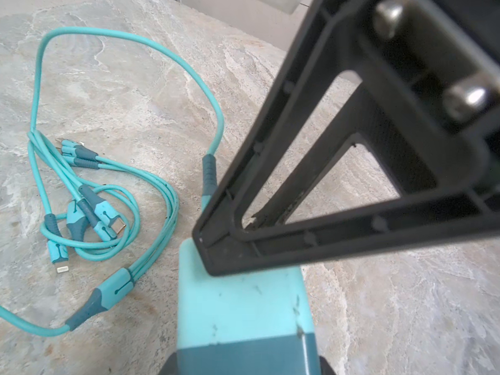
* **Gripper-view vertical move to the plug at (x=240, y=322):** Up.
